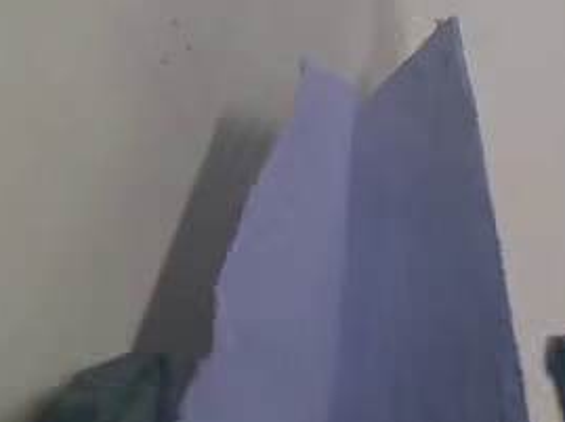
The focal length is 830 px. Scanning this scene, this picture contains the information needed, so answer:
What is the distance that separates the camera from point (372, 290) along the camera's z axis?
12.2 centimetres

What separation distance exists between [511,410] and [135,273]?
0.166ft

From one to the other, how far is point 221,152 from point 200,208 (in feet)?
0.047

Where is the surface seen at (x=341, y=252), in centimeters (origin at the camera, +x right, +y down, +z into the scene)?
(0.9, 0.7, 12.7)

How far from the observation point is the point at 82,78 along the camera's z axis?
10.6 centimetres

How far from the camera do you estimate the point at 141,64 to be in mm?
119

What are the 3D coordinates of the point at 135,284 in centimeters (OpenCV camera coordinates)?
(-1.9, 0.9, 10.5)

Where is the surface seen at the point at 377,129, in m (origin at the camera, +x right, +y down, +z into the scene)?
(0.016, -0.014, 0.141)

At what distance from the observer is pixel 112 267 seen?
10.1cm

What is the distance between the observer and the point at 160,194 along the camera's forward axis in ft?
0.379

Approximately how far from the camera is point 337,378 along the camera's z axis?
0.112 meters

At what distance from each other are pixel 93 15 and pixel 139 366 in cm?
4.9

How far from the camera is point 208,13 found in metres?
0.141

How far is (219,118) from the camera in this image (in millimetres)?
136

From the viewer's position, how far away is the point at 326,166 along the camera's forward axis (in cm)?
13.3
